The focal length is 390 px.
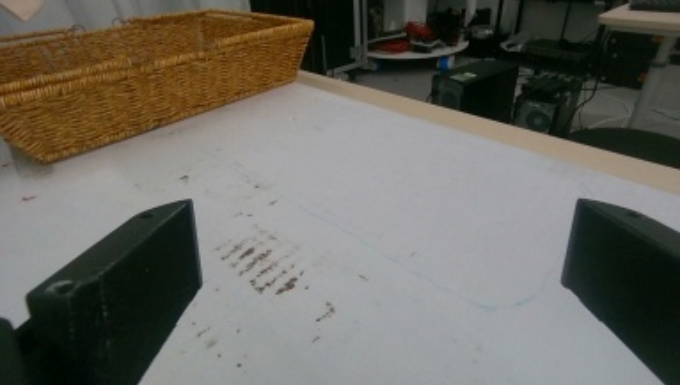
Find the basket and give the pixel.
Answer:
(137, 59)

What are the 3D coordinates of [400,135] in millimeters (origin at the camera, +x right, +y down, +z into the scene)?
(64, -60, 408)

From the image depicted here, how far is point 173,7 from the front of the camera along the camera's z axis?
1722 millimetres

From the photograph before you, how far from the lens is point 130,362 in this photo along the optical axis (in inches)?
2.61

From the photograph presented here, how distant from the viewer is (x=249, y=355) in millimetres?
201

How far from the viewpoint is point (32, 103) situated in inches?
13.87

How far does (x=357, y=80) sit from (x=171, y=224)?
2643mm

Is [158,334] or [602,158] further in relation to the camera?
[602,158]

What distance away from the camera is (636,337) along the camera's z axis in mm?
74

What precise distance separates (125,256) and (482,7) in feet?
10.97

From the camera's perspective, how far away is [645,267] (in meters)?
0.07

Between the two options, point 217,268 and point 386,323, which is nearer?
point 386,323

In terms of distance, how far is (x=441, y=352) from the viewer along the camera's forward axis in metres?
0.20

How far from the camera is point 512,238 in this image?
261mm

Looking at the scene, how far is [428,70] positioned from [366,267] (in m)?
2.71

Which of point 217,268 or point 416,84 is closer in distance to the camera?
point 217,268

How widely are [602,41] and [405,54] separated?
1.21 m

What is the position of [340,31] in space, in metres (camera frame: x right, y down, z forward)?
(0.001, -1.004, 2.388)
